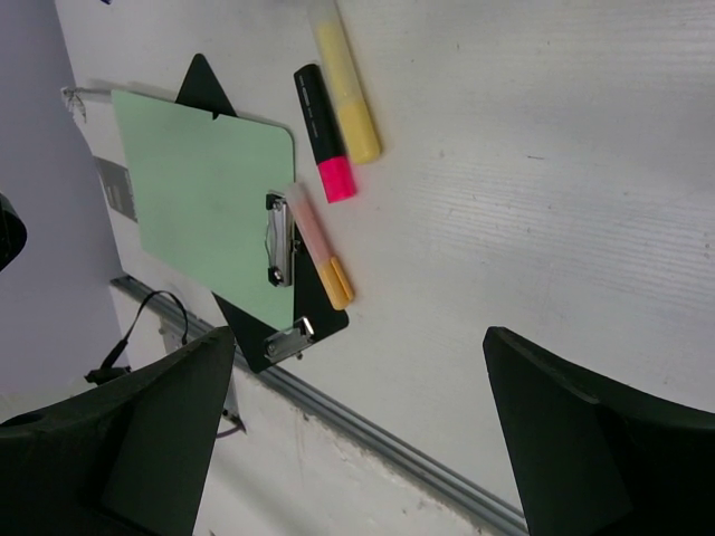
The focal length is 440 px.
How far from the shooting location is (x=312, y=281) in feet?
1.392

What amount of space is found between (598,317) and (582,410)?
20.0cm

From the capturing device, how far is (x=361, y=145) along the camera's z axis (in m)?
0.311

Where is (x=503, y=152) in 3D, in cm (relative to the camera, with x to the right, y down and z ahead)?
(8.4, -7.2, 26.4)

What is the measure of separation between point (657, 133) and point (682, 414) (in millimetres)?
189

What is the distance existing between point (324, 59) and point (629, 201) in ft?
0.722

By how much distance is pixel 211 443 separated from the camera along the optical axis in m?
0.128

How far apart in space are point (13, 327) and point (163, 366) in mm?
810

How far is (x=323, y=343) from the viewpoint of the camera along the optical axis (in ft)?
1.466

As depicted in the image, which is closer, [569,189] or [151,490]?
[151,490]

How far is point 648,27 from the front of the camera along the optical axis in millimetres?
201

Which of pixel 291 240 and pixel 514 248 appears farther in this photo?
pixel 291 240

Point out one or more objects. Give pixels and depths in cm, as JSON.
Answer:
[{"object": "yellow highlighter", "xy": [346, 89], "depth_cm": 30.8}, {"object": "green clipboard", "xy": [201, 190], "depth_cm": 49.1}, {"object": "black clipboard", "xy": [255, 335], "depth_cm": 52.6}, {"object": "orange cap", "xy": [334, 285], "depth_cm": 38.0}, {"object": "silver metal rail", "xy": [369, 430], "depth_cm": 44.3}, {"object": "pink cap", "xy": [336, 180], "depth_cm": 34.2}]

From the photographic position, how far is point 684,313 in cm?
22.8

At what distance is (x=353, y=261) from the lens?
0.379 meters

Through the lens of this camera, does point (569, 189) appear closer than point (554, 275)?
Yes

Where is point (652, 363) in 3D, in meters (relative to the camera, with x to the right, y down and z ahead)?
(0.164, 0.052, 0.246)

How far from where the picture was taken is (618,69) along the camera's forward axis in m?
0.214
